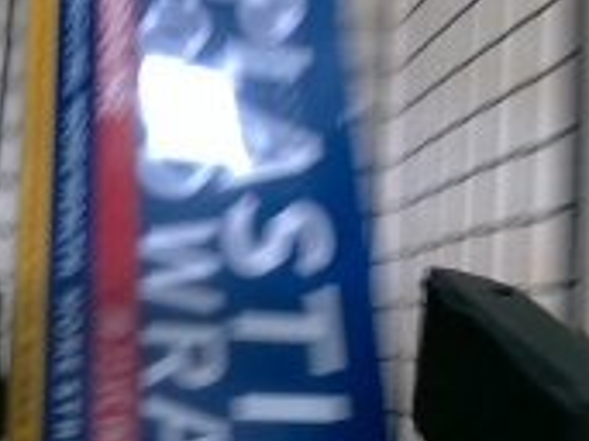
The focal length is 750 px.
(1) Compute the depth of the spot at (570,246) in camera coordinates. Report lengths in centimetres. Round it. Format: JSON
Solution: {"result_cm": 23}
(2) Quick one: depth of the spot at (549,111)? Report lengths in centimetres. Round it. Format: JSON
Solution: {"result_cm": 23}
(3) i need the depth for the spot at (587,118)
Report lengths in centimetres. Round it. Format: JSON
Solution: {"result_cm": 24}
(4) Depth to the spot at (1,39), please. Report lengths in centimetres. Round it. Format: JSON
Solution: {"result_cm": 19}
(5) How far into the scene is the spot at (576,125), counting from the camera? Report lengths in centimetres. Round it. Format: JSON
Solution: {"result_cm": 23}
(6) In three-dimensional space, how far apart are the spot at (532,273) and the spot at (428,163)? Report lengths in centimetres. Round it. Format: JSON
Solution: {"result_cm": 4}
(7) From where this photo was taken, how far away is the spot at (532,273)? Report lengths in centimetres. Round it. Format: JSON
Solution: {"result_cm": 22}
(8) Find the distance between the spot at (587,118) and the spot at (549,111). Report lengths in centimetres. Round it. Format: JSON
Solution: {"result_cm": 1}
